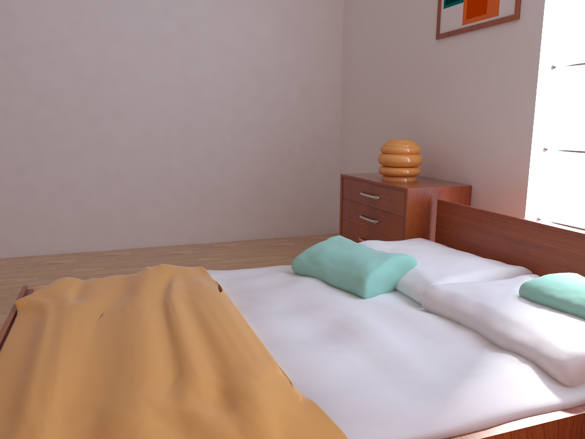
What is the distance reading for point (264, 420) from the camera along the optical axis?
3.38 feet

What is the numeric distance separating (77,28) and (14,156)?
38.7 inches

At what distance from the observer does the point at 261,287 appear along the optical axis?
201 centimetres

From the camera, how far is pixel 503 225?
7.31ft

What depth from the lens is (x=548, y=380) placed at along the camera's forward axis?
128 centimetres

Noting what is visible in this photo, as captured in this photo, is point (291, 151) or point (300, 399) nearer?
point (300, 399)

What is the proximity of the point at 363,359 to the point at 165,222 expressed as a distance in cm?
280

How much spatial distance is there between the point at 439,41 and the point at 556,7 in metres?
0.77

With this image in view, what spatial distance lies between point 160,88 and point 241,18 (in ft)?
2.69

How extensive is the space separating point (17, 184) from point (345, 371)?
308 cm

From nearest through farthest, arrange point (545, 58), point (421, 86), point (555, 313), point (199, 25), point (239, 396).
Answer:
point (239, 396)
point (555, 313)
point (545, 58)
point (421, 86)
point (199, 25)

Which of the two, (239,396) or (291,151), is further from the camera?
(291,151)

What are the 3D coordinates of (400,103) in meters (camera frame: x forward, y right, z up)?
(3.40, 0.73, 0.78)

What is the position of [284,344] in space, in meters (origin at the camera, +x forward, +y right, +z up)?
(1.47, -0.02, -0.36)

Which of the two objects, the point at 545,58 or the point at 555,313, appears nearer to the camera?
the point at 555,313

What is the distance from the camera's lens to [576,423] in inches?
47.1

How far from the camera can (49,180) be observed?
360 centimetres

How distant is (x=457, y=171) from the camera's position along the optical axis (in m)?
2.88

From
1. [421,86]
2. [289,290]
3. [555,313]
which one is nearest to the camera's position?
[555,313]

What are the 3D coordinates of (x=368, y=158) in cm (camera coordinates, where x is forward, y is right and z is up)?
(387, 58, 46)

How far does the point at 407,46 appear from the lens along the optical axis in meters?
3.28

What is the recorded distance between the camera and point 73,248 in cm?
373

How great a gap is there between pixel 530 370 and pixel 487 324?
22cm
